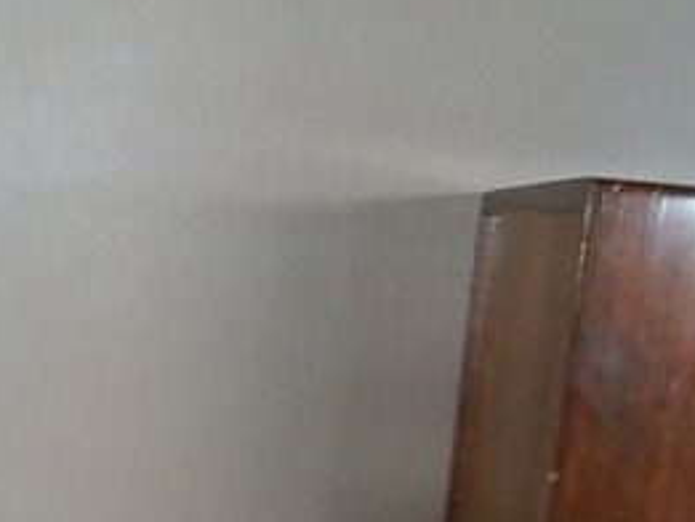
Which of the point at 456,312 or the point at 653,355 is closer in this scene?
the point at 653,355

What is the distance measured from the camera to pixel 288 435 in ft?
1.978

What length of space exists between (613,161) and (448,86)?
103mm

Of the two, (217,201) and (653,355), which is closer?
(653,355)

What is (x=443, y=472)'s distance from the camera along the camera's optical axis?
60.9 cm

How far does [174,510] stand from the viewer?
1.969ft

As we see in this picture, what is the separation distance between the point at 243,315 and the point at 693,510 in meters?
0.284

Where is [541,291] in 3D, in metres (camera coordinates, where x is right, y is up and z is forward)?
(0.082, -0.014, 0.453)

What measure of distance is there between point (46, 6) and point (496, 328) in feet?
1.012

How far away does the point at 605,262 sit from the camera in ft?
1.301

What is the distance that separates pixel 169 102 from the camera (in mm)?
593

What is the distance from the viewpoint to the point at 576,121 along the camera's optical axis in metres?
0.607

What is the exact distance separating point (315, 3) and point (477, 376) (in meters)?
0.226

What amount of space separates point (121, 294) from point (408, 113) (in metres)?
0.194

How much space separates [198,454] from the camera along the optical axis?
1.969 feet

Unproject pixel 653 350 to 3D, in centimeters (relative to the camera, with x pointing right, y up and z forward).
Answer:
(11.4, -3.4, 39.9)

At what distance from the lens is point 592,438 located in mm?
398

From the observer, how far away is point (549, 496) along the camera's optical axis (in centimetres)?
39.9

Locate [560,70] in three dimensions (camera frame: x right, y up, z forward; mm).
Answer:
(117, 105, 606)

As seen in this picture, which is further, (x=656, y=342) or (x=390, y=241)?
(x=390, y=241)

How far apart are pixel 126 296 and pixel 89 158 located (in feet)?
0.269
